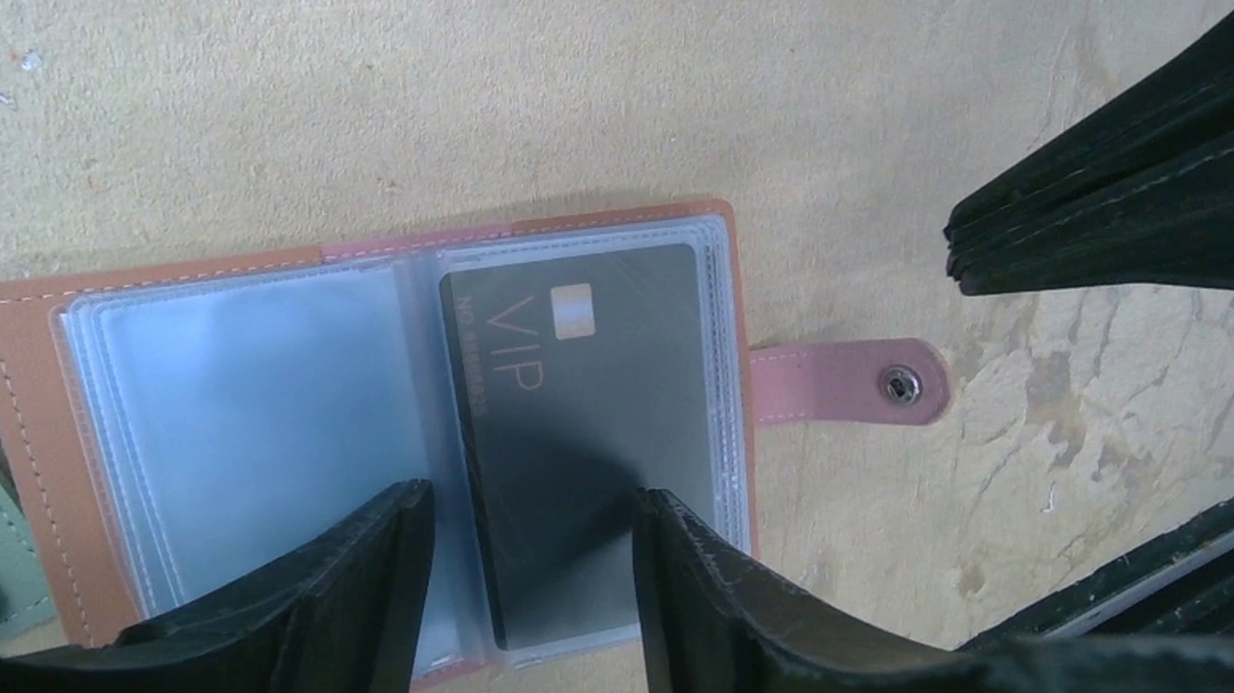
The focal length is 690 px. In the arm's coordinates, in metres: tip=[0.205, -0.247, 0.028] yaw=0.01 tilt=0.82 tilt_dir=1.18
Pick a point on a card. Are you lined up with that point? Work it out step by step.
Card: at (585, 415)
Spot straight below the gripper: (531, 500)
Error right in the image ~ 0.011 m
Error up in the image ~ 0.019 m
Image right, in the arm's axes = (cos(yaw), sin(yaw)) = (cos(0.01), sin(0.01)) = (1.000, 0.010)
Image up, in the arm's axes = (-sin(yaw), cos(yaw)) = (-0.010, 1.000)
Move = error right * image right + error up * image up = 0.011 * (1.000, 0.010) + 0.019 * (-0.010, 1.000) = (0.011, 0.019) m
New position = tip + move = (0.205, -0.247) + (0.011, 0.019) = (0.216, -0.228) m
Length of the move = sqrt(0.011**2 + 0.019**2) = 0.022 m
Lined up (within 0.02 m)? 0.022 >= 0.02, so no
